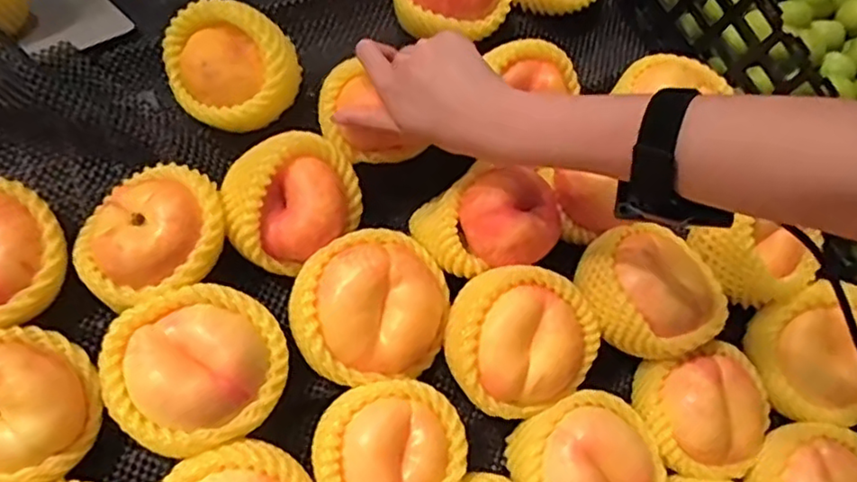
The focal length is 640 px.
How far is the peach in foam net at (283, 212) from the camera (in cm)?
46.1
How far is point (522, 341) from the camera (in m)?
0.422
